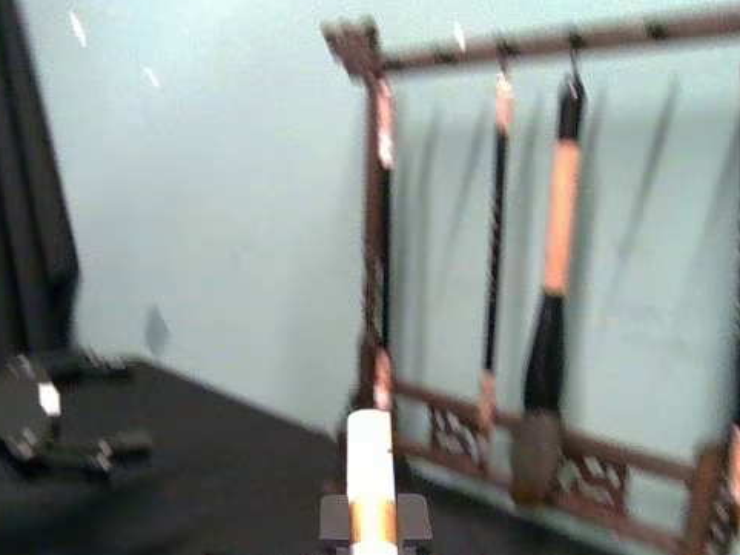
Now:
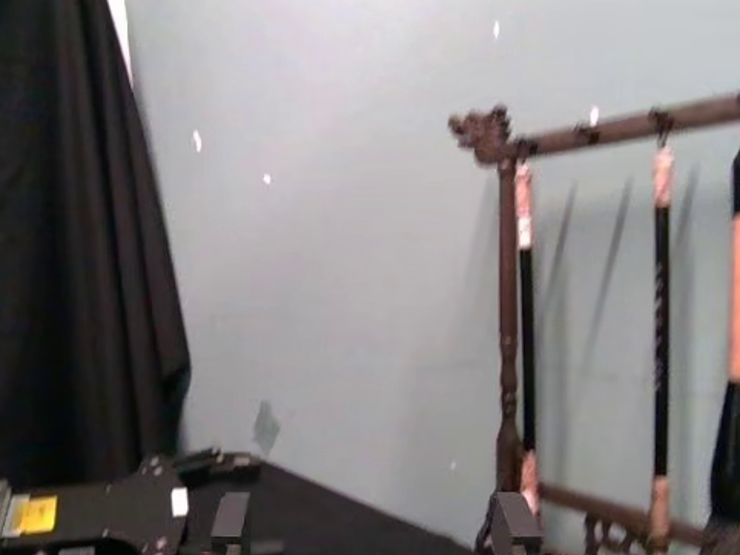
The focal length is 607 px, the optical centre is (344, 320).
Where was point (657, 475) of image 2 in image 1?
[486, 372]
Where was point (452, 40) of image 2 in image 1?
out of view
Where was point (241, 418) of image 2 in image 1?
[132, 322]
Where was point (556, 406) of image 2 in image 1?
[416, 312]
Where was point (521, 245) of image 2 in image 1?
[381, 161]
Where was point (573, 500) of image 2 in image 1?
[421, 395]
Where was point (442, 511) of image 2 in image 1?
[317, 408]
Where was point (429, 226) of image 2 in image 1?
[309, 136]
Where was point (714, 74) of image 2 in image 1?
[563, 5]
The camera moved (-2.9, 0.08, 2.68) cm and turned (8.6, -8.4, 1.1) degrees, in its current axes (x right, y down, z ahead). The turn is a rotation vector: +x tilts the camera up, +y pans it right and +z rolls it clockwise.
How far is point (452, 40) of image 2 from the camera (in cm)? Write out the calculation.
Same point in image 1: out of view, so can't triangulate
Depth ≈ 50.9 cm
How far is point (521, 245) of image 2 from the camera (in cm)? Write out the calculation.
Same point in image 1: (381, 161)
Lens distortion: small
With the camera's turn undone = (381, 161) rotated by (-8.6, 8.4, -1.1) degrees = (467, 252)
Shift in x = 467 − 521 = -54 px
Pixels from centre = 467 − 344 = 123 px
Depth = (focal length × move right − pixels from centre × move ahead) ÷ shift = (607 × (-2.9) − 123 × 2.68) ÷ (-54) = (-1760.3 − 329.64) ÷ (-54) = -2089.94 ÷ (-54) = 38.7 cm
